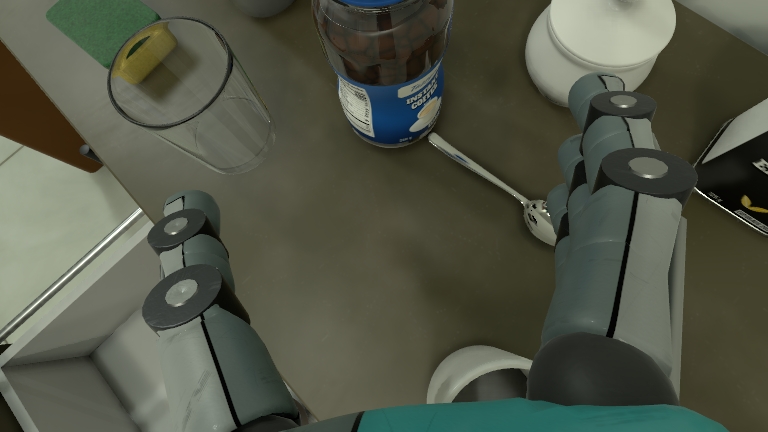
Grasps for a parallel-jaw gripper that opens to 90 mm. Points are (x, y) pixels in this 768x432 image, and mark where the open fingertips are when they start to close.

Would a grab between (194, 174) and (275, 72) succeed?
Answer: No

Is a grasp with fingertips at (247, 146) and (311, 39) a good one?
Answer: No

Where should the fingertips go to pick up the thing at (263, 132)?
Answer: [[146, 141], [243, 54]]

